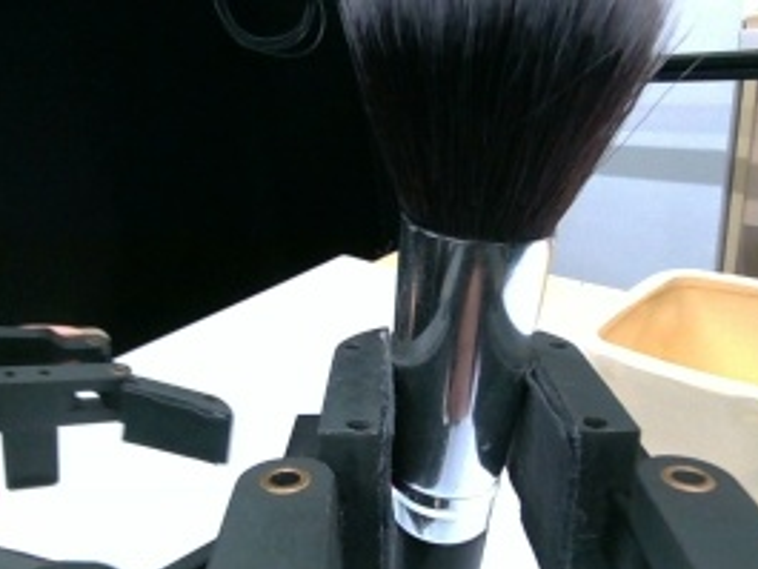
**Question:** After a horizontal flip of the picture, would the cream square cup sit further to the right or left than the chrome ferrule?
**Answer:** left

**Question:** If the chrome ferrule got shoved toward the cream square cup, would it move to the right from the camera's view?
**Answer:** yes

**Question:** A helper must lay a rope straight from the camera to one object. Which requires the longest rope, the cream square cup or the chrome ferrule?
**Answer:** the cream square cup

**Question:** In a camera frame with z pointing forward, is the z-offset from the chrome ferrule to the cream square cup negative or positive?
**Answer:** positive

